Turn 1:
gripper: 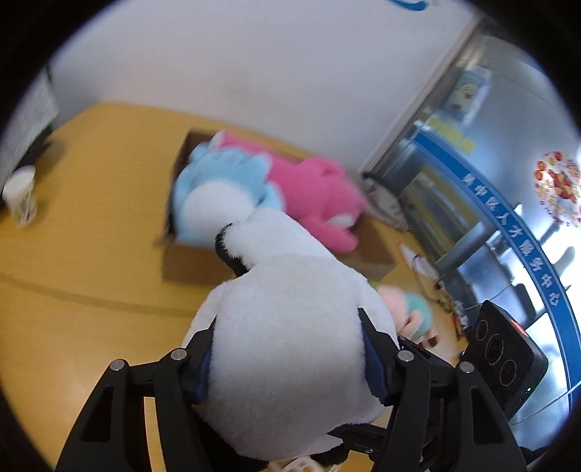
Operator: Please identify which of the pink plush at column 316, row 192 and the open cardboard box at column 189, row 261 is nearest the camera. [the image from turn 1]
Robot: the open cardboard box
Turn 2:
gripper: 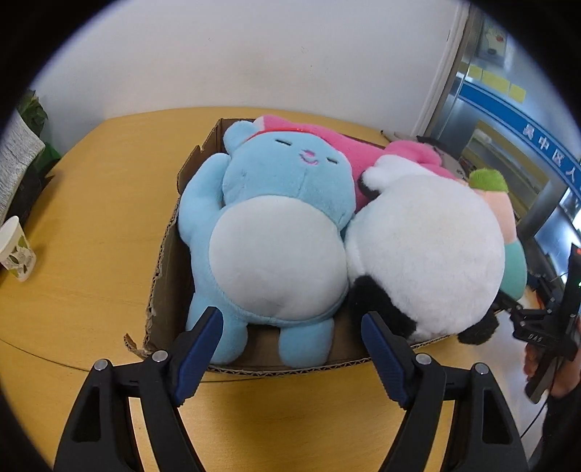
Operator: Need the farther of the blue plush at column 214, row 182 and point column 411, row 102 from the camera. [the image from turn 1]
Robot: point column 411, row 102
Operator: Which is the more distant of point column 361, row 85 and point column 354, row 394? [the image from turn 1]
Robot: point column 361, row 85
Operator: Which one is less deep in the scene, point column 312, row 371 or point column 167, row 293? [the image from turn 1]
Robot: point column 312, row 371
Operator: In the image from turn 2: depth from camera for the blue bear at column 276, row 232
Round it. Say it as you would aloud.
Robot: thirteen centimetres
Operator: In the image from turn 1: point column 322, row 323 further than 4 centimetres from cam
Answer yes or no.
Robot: yes
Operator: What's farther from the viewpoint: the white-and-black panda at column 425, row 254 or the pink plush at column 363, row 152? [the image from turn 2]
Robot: the pink plush
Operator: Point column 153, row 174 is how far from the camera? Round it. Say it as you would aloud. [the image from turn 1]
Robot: thirty-eight centimetres
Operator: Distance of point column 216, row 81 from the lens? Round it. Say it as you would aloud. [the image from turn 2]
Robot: fifty-three centimetres
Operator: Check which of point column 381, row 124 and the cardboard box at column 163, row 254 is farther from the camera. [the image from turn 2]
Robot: point column 381, row 124
